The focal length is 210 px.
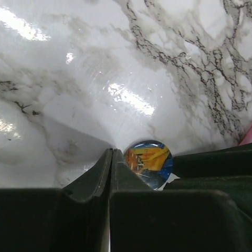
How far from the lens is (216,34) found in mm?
158

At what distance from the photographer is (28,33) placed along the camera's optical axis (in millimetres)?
113

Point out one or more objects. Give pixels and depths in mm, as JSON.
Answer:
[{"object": "brooch", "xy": [149, 160], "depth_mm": 162}]

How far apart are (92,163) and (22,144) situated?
0.049 m

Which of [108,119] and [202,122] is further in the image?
[202,122]

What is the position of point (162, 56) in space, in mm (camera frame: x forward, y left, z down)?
(147, -26, -49)

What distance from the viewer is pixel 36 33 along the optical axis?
11.5cm

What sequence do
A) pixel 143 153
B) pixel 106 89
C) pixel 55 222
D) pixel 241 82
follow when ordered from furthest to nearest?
pixel 241 82, pixel 143 153, pixel 106 89, pixel 55 222

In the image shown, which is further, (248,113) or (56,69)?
(248,113)

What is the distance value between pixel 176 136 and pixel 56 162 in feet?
0.314

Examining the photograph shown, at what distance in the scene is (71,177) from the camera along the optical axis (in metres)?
0.147

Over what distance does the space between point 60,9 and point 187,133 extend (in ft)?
0.423

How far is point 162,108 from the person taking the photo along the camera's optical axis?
15.8cm

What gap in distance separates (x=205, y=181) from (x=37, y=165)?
0.110 m

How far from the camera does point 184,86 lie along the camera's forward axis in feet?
0.525

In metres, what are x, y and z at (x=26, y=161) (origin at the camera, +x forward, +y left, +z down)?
(0.132, 0.065, 0.023)

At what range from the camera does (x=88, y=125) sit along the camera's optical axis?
140 mm

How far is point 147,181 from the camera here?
6.45 inches
